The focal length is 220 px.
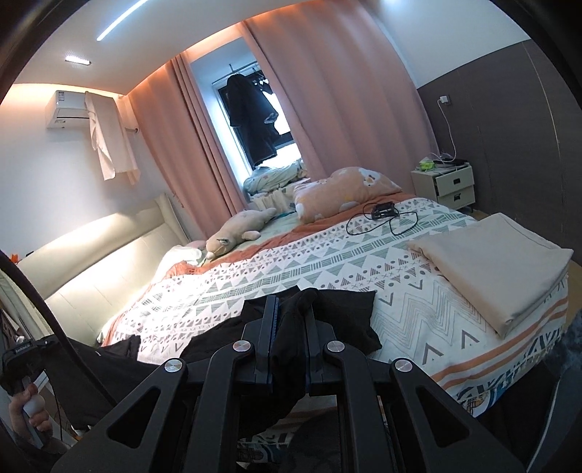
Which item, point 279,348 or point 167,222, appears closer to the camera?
point 279,348

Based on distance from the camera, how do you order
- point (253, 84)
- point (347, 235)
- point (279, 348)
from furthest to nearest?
point (253, 84)
point (347, 235)
point (279, 348)

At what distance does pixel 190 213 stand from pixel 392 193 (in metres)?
1.72

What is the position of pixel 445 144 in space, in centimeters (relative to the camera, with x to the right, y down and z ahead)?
(133.1, -89.5, 147.3)

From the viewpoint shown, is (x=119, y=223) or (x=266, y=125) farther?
(x=266, y=125)

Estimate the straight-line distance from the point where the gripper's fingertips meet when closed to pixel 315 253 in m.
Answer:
0.84

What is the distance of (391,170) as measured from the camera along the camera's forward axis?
170.7cm

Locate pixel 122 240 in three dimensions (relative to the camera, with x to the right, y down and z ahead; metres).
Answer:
(-1.267, -0.063, 1.397)

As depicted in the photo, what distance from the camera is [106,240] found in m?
1.27

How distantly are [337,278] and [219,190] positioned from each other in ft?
5.17

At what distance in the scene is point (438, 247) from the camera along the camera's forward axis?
53.4 cm

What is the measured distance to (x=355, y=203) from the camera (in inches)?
50.17

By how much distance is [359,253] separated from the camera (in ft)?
2.61

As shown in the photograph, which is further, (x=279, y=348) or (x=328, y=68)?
(x=328, y=68)

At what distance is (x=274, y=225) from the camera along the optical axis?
1725 millimetres

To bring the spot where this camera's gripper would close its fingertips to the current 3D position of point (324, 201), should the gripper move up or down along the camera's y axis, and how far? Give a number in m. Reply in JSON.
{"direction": "up", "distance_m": 0.319}

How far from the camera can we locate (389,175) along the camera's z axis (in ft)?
5.65

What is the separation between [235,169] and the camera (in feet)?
6.37

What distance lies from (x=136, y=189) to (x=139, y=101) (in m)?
0.98

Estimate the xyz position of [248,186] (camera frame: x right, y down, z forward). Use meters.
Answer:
(-0.397, -0.603, 2.122)

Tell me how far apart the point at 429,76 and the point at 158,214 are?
8.913ft

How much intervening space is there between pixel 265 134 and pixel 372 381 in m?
2.38

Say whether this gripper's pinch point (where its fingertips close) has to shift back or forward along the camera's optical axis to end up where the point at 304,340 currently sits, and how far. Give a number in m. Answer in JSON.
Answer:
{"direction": "back", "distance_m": 0.043}

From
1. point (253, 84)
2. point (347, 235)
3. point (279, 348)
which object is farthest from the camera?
point (253, 84)

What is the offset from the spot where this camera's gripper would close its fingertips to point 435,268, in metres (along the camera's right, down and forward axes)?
(0.376, 0.013, 0.376)

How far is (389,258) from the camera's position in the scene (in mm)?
675

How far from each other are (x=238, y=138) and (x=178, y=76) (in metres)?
0.92
